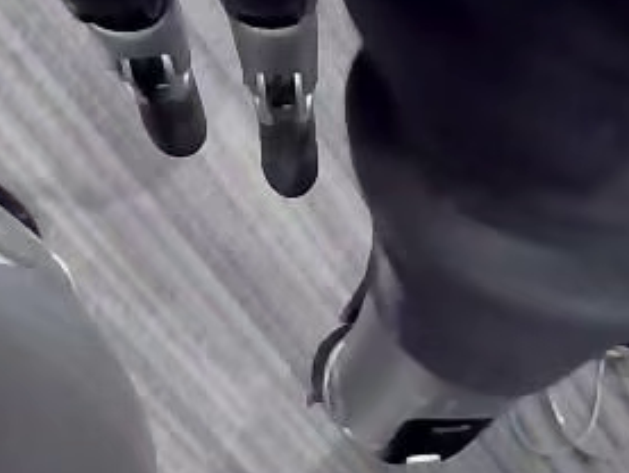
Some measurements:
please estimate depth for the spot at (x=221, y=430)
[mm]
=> Approx. 646 mm
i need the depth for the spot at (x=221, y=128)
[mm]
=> Approx. 652 mm
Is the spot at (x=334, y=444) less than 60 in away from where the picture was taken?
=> Yes
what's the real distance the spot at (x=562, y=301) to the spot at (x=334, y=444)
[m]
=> Approx. 0.645 m
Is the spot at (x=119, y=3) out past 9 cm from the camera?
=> Yes
